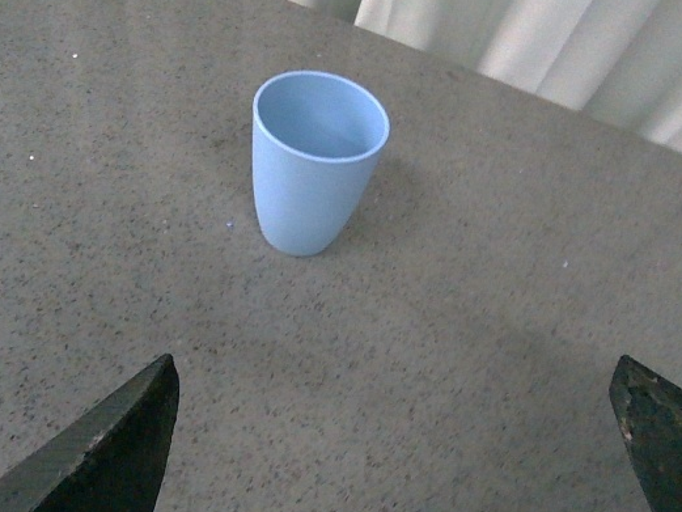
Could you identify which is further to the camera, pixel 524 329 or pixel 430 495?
pixel 524 329

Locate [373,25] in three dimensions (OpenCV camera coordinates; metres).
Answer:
(0.036, -0.254, 0.578)

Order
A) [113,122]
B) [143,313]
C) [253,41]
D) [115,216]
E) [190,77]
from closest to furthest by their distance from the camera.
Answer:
[143,313]
[115,216]
[113,122]
[190,77]
[253,41]

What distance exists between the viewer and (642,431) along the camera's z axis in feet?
0.294

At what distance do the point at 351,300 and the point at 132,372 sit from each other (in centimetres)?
14.3

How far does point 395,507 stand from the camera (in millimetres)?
277

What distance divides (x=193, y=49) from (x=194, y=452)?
0.377 m

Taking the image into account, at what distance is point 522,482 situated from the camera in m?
0.299

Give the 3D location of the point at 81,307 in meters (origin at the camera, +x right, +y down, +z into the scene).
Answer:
(-0.155, 0.031, 0.311)

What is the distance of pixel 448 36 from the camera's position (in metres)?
0.574

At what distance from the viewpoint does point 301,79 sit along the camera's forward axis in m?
0.322

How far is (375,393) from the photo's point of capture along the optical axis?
1.036 feet

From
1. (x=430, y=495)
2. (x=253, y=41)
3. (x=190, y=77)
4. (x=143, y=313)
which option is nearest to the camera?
(x=430, y=495)

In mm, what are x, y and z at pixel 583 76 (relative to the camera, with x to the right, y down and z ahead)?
(251, -186, 540)

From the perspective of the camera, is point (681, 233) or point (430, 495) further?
point (681, 233)

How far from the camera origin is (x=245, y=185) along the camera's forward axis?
39.7cm

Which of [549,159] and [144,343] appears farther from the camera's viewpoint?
[549,159]

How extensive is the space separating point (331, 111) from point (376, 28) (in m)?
0.293

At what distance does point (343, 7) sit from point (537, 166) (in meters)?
0.295

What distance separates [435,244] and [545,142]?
20.4 cm

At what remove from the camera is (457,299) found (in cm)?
37.2

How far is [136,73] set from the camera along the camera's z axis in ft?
1.489

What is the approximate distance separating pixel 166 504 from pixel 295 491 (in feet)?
0.212
